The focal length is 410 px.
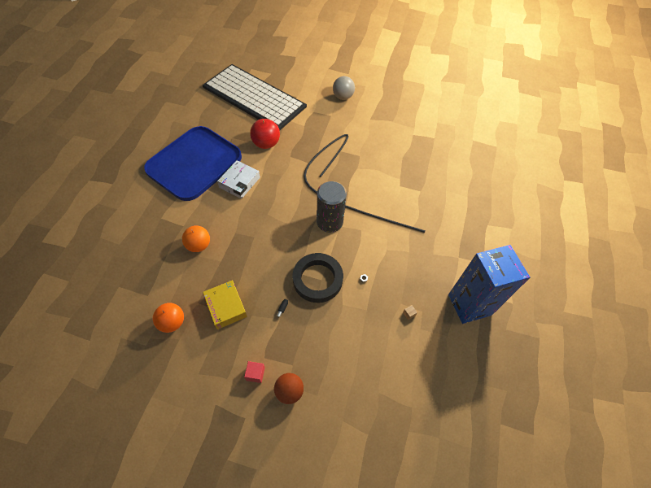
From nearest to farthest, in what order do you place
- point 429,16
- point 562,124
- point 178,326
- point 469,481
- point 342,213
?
1. point 469,481
2. point 178,326
3. point 342,213
4. point 562,124
5. point 429,16

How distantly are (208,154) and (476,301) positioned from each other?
77.4cm

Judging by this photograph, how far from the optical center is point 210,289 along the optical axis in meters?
0.891

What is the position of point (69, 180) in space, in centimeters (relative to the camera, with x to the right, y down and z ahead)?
(-66.2, -16.5, 107.0)

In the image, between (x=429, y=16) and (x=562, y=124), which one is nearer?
(x=562, y=124)

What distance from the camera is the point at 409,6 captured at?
153.2cm

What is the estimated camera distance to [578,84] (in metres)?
1.324

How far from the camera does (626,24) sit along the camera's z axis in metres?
1.508

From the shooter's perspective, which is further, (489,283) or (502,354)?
(502,354)

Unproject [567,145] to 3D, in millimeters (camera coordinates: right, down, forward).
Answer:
(693, -283, 1184)

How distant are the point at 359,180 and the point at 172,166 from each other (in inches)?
19.62

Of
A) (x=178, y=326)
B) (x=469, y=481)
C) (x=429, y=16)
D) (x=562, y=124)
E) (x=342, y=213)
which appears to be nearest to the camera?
(x=469, y=481)

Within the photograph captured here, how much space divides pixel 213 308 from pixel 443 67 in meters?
1.062

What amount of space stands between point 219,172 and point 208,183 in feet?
0.171

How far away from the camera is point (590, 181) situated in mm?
1116

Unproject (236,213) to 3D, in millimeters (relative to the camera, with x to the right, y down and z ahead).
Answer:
(-222, -76, 1030)

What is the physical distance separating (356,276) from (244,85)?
70.4 centimetres

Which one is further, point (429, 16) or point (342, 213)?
point (429, 16)

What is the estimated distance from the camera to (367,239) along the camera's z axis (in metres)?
1.002

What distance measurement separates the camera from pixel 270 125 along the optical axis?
1.092 m

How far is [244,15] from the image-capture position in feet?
4.832

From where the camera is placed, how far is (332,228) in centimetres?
99.1

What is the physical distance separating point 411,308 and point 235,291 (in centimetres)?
38.0
